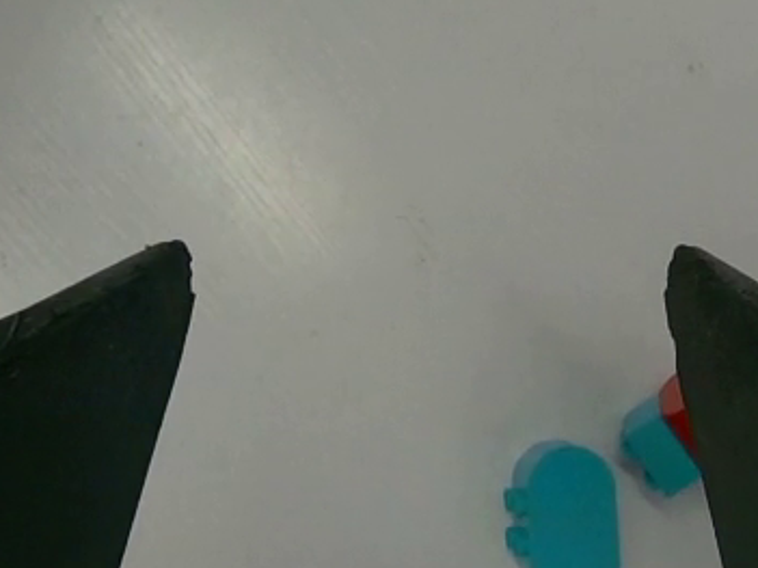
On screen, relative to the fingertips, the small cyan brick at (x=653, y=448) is lower.
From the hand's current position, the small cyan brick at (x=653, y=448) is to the right.
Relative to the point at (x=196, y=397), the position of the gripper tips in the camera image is higher.
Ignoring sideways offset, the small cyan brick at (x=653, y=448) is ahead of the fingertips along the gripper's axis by 56 mm.
